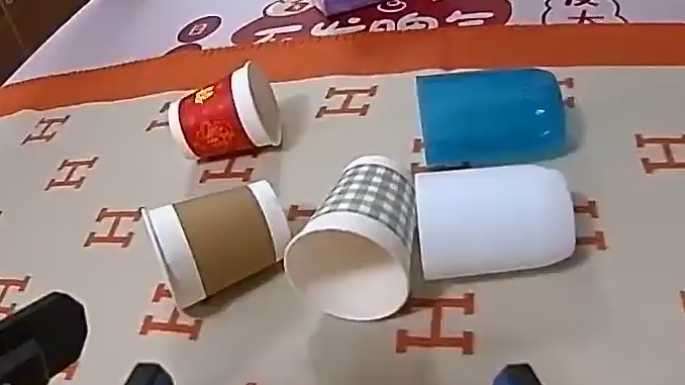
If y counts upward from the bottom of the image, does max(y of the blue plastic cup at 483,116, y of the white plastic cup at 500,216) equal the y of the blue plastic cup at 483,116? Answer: yes
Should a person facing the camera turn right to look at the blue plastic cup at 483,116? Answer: no
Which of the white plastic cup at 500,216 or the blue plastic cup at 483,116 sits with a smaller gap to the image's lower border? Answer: the white plastic cup
